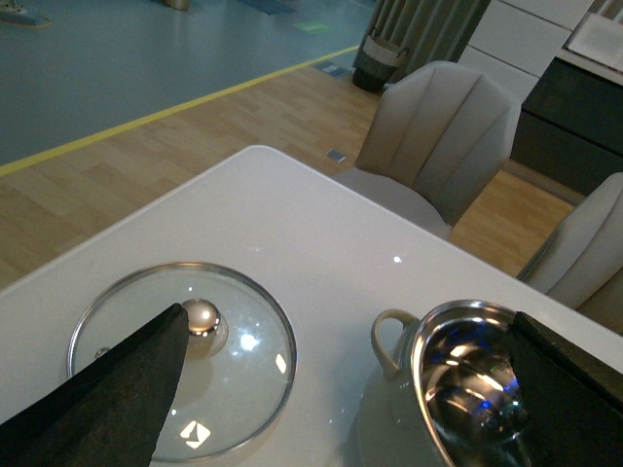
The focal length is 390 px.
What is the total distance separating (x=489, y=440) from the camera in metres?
0.412

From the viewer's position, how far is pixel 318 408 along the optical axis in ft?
1.410

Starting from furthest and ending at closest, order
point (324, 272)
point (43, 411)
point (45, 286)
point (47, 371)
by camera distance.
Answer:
point (324, 272) → point (45, 286) → point (47, 371) → point (43, 411)

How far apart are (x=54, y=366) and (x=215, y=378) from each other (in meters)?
0.157

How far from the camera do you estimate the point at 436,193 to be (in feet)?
4.877

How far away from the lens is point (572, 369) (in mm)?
78

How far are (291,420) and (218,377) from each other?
9.1 centimetres

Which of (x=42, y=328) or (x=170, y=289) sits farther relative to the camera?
(x=170, y=289)

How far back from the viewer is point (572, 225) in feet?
3.225

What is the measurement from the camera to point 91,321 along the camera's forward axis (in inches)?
16.54

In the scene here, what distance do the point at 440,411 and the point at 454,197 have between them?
3.631 feet

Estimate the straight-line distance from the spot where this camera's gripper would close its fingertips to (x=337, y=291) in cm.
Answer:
48.0

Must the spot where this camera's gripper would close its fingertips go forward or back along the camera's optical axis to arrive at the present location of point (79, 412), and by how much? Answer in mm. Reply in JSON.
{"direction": "back", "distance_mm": 39}

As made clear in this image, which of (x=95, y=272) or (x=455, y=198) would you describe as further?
(x=455, y=198)

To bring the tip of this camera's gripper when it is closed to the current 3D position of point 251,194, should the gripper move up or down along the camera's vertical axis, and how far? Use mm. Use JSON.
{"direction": "up", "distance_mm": 103}

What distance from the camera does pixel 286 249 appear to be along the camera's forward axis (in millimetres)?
615

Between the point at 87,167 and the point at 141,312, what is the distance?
61.56 inches

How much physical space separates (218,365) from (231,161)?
1.447ft

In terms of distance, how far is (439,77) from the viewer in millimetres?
1337

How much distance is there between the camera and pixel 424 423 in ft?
0.974

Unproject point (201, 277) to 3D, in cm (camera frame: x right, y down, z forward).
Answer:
(-14.3, 5.1, 51.3)

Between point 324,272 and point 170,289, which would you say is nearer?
point 170,289

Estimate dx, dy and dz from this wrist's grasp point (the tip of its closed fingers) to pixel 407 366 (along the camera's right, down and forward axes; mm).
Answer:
(76, 90, 237)

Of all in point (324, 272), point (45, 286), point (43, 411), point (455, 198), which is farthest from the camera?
point (455, 198)

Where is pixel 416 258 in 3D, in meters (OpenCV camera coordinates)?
(0.191, 0.034, 0.702)

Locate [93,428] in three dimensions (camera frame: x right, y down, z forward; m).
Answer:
(-0.036, 0.031, 0.064)

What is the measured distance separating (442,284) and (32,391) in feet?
1.897
